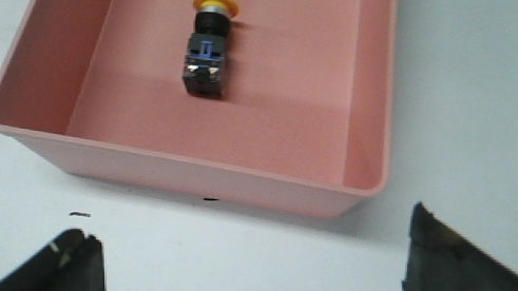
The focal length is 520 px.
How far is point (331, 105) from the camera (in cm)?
42.0
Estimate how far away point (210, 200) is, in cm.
38.8
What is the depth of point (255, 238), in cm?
37.6
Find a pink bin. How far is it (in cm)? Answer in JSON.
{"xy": [89, 91], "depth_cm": 42.0}
